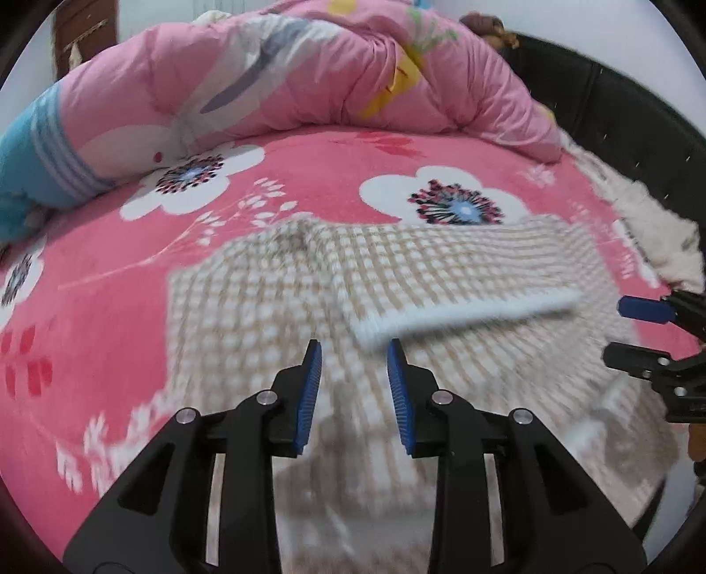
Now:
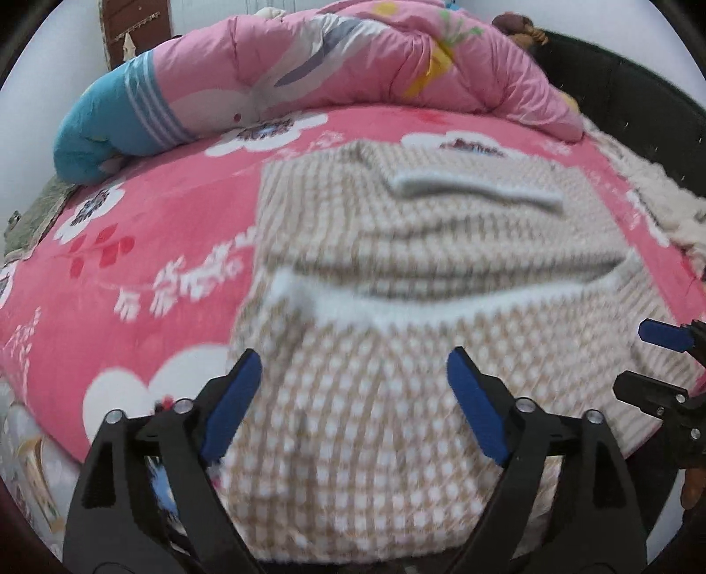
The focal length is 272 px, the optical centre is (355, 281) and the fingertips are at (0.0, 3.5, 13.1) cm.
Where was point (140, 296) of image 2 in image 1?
[77, 463]
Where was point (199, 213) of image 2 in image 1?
[107, 340]
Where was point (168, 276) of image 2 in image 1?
[95, 444]
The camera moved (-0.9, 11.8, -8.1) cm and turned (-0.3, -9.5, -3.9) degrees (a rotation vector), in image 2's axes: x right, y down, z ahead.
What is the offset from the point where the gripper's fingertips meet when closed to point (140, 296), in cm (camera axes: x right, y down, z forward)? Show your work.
Same point in image 1: (77, 463)
Lens distortion: too large to triangulate
Depth: about 20.5 cm
Right of the camera: about -21.0 cm
Down from the camera: about 1.5 cm
Offset = (right, down, depth) - fingertips = (-21.0, 1.5, 20.5) - (0.0, 3.5, 13.1) = (-21.0, -2.0, 7.4) cm
Would the fingertips close on that exact spot? no
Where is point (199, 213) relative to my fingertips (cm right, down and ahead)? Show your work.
Same point in image 1: (107, 340)
Lens distortion: too large to triangulate
Depth: about 28.0 cm
Right of the camera: about -18.7 cm
Down from the camera: about -8.1 cm
Offset = (right, down, depth) - fingertips = (-18.7, -8.1, 28.0) - (0.0, 3.5, 13.1) = (-18.7, -11.6, 14.9) cm
Would the fingertips close on that exact spot? no
